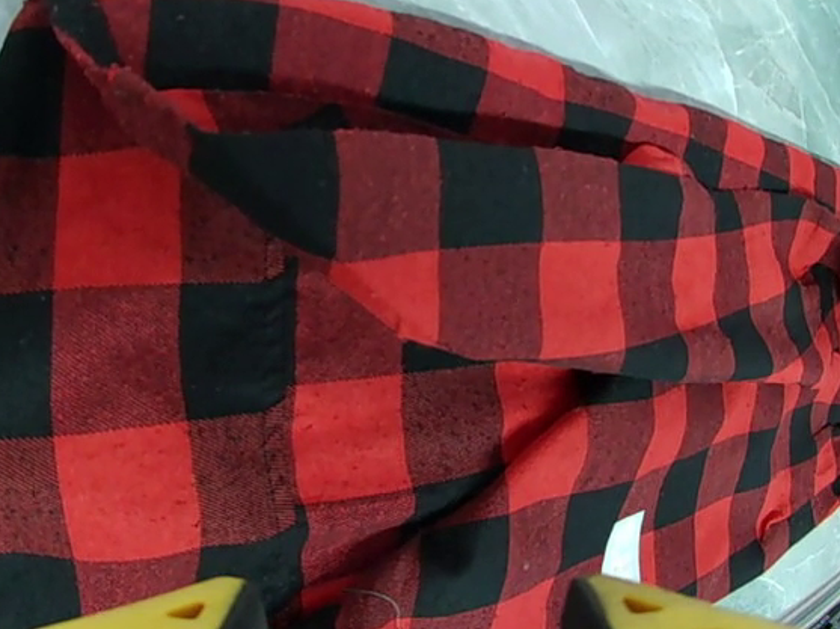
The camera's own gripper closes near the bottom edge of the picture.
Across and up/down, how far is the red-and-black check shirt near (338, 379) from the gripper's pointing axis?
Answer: You'd move 2.6 cm left and 2.9 cm down.
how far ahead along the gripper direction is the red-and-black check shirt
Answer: 10.3 cm from the fingertips.
